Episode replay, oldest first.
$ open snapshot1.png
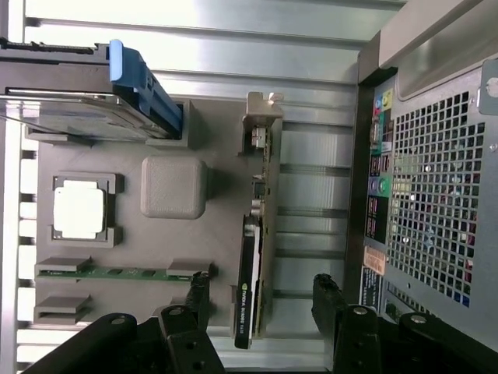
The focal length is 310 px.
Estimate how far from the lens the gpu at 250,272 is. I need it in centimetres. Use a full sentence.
Looking through the camera, the gpu at 250,272 is about 21.0 centimetres away.

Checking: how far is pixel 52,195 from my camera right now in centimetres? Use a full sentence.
Relative to the camera, pixel 52,195 sits at a depth of 27.4 centimetres.

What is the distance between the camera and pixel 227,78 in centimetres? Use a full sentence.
Looking through the camera, pixel 227,78 is about 28.4 centimetres away.

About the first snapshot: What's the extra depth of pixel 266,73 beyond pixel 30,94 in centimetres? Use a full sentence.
Taking pixel 30,94 as the reference, pixel 266,73 is farther away by 15.4 centimetres.

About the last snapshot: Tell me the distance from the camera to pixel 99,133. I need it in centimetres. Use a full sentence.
Pixel 99,133 sits 22.8 centimetres from the camera.

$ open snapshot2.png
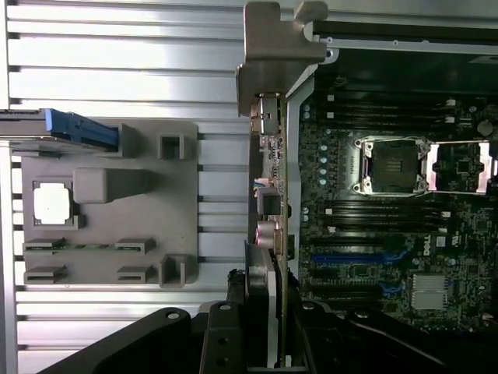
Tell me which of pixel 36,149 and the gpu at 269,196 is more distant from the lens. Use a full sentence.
Between the gpu at 269,196 and pixel 36,149, the one that lies farther from the camera is pixel 36,149.

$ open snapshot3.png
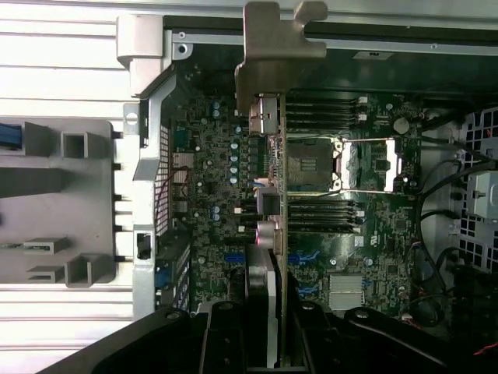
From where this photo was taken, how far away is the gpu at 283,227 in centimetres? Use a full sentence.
The distance from the camera to the gpu at 283,227 is 13.0 centimetres.

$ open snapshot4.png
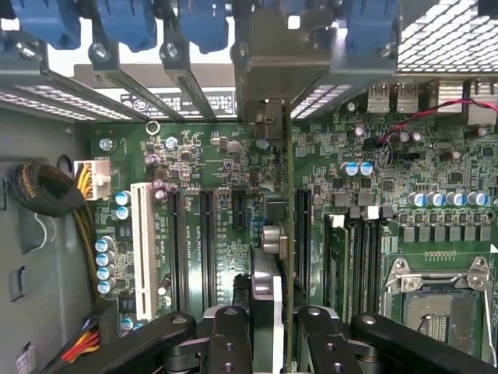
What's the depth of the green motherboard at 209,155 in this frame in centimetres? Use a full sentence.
The image puts the green motherboard at 209,155 at a depth of 19.7 centimetres.

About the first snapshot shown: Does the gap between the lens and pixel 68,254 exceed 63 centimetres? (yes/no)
no

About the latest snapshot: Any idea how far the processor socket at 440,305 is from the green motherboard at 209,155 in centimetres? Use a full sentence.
The distance separating the processor socket at 440,305 and the green motherboard at 209,155 is roughly 18.6 centimetres.

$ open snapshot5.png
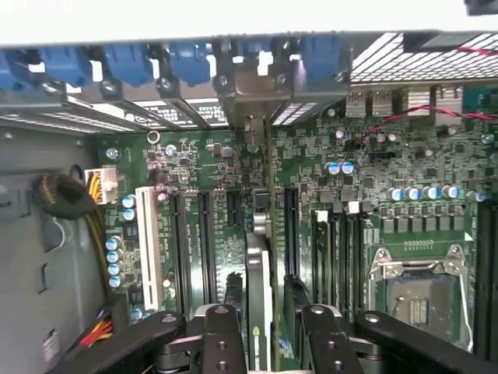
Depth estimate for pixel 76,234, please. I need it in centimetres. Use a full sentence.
From the lens, pixel 76,234 is about 19.9 centimetres away.

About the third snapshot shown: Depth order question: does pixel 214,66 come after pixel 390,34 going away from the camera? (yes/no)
yes

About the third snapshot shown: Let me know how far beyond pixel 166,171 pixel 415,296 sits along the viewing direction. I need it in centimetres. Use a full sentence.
The extra depth of pixel 415,296 over pixel 166,171 is 6.4 centimetres.

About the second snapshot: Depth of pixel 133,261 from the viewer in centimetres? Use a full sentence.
From the lens, pixel 133,261 is about 38.7 centimetres away.

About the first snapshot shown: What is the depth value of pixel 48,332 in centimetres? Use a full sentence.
The distance from the camera to pixel 48,332 is 28.9 centimetres.

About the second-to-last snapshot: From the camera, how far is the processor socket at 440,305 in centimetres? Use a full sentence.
Seen from the camera, the processor socket at 440,305 lies at a depth of 20.7 centimetres.

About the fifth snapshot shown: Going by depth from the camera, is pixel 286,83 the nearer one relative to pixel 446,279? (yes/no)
yes

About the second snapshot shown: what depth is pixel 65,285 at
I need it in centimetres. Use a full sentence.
Pixel 65,285 is at a depth of 39.4 centimetres.

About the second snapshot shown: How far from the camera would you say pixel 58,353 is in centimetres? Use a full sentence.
The distance between the lens and pixel 58,353 is 40.0 centimetres.

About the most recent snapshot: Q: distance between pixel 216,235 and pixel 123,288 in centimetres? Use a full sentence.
Measured point to point, pixel 216,235 and pixel 123,288 are 7.9 centimetres apart.

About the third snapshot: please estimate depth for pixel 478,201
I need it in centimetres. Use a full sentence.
Relative to the camera, pixel 478,201 sits at a depth of 30.5 centimetres.

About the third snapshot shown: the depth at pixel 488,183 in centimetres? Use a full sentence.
From the look of it, pixel 488,183 is 30.4 centimetres from the camera.

